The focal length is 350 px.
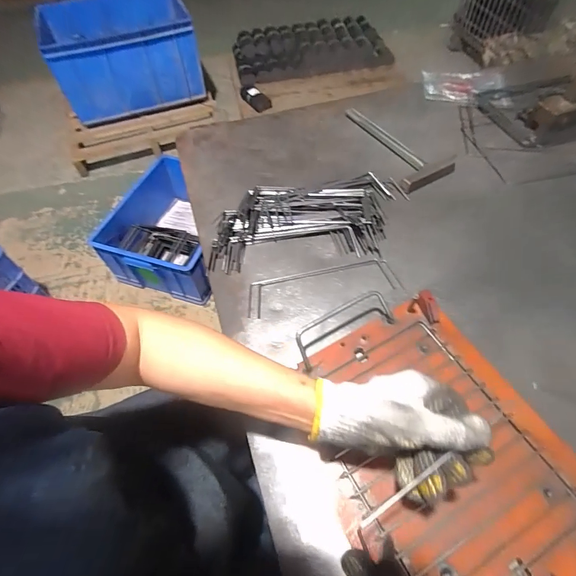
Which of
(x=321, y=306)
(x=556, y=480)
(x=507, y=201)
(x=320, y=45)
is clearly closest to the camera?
(x=556, y=480)

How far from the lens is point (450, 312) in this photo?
483mm

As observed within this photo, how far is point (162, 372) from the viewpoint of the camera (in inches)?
13.16

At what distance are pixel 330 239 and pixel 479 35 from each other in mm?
2416

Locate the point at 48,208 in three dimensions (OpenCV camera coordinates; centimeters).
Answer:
(-111.4, -37.0, 164.6)

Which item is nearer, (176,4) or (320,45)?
(176,4)

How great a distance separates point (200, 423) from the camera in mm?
526

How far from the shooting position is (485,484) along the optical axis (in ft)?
1.180

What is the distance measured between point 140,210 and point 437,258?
4.413 ft

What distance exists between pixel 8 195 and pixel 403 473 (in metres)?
2.137

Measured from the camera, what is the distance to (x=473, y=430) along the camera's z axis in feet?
0.938

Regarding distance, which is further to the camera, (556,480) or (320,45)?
(320,45)

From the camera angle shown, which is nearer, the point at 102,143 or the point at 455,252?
the point at 455,252

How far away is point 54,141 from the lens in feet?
6.048

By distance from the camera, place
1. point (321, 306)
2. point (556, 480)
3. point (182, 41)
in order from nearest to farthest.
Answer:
point (556, 480) → point (321, 306) → point (182, 41)

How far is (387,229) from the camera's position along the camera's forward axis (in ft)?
1.866

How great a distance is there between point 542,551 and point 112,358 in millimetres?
426

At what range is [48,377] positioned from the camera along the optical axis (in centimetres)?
25.0

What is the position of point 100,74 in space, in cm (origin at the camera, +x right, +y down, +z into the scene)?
(-92.0, -104.8, 173.8)

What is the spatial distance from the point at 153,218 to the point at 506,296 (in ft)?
4.808

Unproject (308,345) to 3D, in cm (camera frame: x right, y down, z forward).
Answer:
(2.7, 7.6, 47.0)

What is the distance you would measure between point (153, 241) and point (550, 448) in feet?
4.622

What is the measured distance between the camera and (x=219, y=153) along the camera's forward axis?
2.349 ft
